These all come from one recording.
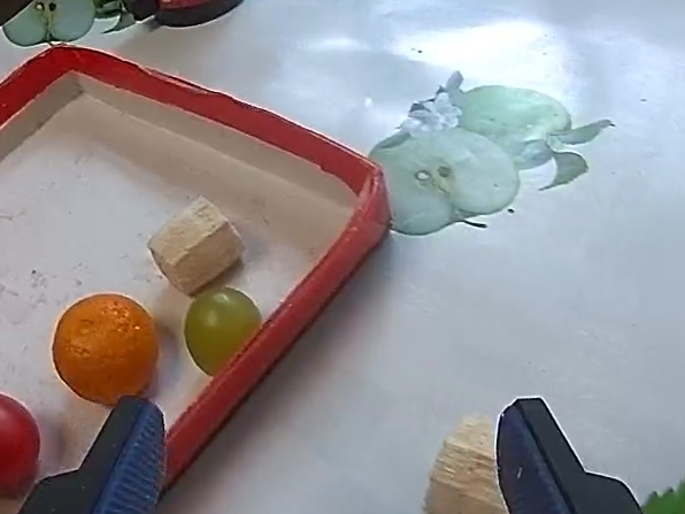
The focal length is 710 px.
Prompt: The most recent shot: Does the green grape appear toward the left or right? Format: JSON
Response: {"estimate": "left"}

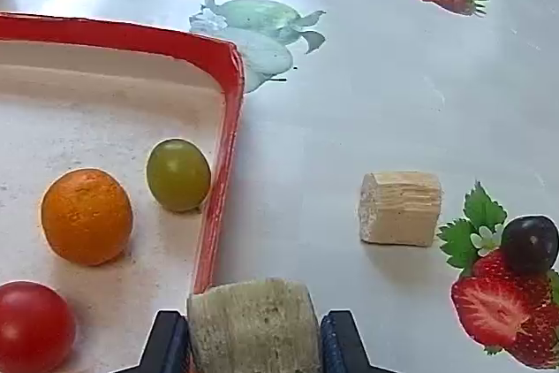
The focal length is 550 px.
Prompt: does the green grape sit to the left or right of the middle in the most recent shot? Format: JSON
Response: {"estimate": "left"}

